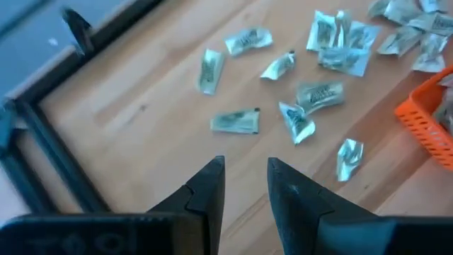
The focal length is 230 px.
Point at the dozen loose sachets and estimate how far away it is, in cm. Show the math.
Pixel: (311, 95)
Endpoints: (296, 100), (343, 94)
Span in the image = sqrt((343 - 296)^2 + (100 - 94)^2) = 47 px
Real span: about 6.1 cm
Distance from the camera = focal length * real span / span in the image = 230 * 6.1 / 47 = 29.9 cm
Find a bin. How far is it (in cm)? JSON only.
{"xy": [428, 127], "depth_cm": 24.4}
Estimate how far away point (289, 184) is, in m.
0.078
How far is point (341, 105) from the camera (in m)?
0.296
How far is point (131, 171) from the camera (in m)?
0.304
